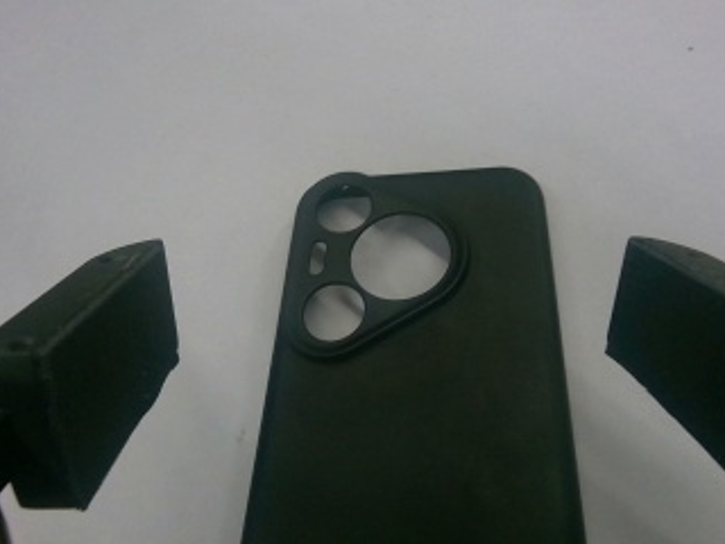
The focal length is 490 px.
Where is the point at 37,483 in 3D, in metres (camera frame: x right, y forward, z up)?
(-0.043, 0.064, -0.028)

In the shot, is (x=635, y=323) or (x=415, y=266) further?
(x=415, y=266)

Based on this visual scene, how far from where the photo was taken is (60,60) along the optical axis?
256mm

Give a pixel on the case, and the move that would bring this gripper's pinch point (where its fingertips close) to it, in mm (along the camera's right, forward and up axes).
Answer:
(422, 420), offset (7, 7, -29)

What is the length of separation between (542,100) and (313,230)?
97 mm

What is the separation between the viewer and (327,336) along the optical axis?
13.8cm

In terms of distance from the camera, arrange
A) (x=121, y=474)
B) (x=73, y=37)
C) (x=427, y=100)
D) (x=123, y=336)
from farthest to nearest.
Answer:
(x=73, y=37), (x=427, y=100), (x=121, y=474), (x=123, y=336)

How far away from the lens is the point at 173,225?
0.592ft

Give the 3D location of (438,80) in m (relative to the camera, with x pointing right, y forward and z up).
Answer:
(0.030, 0.193, 0.075)

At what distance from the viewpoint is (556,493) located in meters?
0.107

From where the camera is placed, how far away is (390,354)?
12.9 cm

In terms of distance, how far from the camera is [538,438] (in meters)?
0.113

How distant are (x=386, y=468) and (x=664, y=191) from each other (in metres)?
0.117

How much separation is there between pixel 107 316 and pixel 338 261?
0.079 metres

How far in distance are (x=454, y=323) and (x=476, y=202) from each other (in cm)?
4.0

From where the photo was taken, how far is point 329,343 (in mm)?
132

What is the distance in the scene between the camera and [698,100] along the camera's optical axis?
0.164 metres

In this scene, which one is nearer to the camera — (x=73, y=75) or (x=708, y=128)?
(x=708, y=128)
